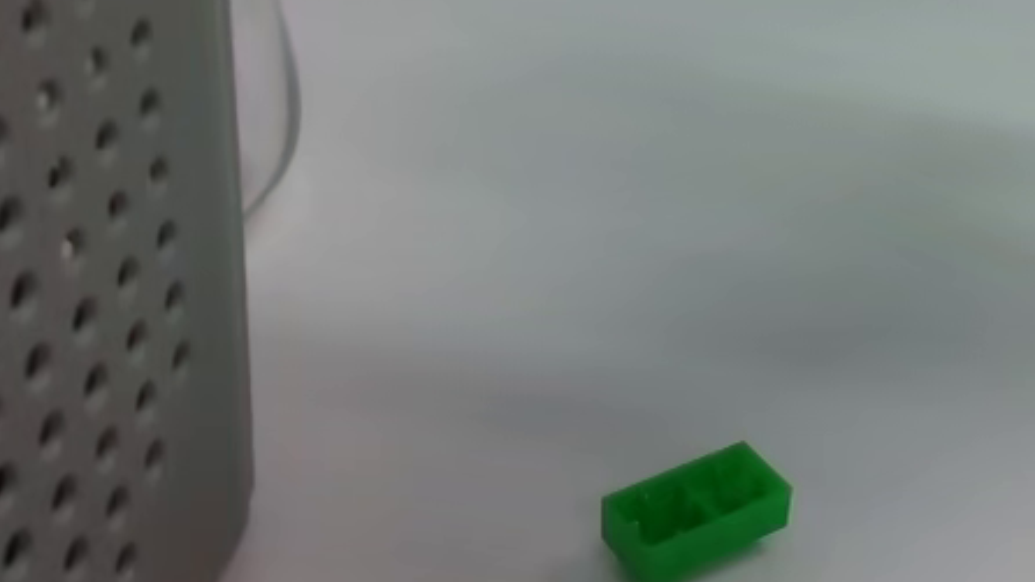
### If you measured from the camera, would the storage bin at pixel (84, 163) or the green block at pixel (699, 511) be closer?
The storage bin.

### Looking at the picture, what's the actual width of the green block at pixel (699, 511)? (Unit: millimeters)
19 mm.

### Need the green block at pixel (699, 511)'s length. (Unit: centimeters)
3.4 cm.

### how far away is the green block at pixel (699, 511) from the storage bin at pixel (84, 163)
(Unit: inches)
5.0 in.

